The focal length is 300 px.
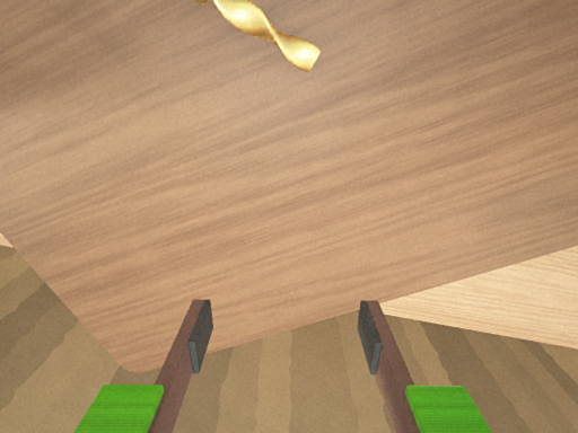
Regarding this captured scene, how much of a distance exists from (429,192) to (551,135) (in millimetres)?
70

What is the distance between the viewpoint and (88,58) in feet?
0.49

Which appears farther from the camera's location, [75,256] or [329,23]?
[75,256]

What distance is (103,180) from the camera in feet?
0.58

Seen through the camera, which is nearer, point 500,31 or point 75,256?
point 500,31

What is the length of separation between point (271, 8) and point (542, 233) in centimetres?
21.1

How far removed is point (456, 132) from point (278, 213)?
0.11 meters

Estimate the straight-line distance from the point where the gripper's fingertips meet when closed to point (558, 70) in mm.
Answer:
183

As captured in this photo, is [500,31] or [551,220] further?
[551,220]

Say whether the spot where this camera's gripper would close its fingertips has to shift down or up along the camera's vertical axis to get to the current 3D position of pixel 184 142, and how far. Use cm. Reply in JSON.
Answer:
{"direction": "up", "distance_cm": 7.8}

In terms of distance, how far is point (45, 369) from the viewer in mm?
465

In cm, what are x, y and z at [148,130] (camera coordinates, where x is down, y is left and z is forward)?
(-4.8, 7.8, 16.6)

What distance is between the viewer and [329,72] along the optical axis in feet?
0.50

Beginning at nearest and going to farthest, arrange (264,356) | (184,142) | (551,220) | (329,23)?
(329,23)
(184,142)
(551,220)
(264,356)

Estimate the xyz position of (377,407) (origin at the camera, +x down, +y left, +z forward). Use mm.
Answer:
(341, -158, 533)

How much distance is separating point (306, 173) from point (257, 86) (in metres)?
0.05

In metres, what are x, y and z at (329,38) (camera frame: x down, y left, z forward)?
(-0.088, -0.020, 0.147)

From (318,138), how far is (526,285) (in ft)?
0.60

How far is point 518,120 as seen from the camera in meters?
0.16

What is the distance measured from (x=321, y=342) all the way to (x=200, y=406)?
0.888 ft

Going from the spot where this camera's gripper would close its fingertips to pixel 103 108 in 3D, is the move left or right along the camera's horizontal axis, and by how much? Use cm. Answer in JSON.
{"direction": "left", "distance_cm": 9.9}

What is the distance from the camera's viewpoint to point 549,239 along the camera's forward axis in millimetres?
195

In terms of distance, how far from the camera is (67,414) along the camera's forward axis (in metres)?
0.42

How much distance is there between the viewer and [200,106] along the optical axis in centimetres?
16.1

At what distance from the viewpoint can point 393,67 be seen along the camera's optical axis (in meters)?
0.15

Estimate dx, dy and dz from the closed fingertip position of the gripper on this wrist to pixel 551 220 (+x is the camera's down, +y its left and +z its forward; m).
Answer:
(-0.034, -0.167, 0.077)

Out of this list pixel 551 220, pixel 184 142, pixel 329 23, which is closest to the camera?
pixel 329 23
